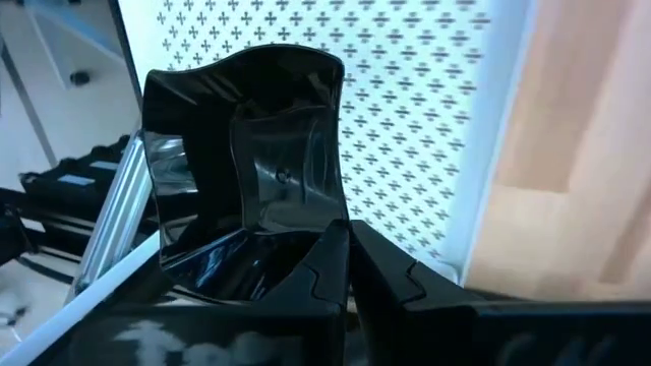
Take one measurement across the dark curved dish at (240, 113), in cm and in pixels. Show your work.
Real span ≈ 7.8 cm
Opposite edges: (152, 175), (339, 170)
Apparent span = √((339 - 152)² + (175 - 170)²) = 187 px
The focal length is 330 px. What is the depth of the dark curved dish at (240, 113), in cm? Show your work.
Distance = focal length × real span / apparent span = 330 × 7.8 / 187 = 13.8 cm
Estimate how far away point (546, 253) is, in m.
0.198
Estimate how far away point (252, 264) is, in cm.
13.8
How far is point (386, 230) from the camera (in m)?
0.228
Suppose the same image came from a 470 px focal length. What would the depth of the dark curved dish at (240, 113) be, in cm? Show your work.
Distance = focal length × real span / apparent span = 470 × 7.8 / 187 = 19.6 cm
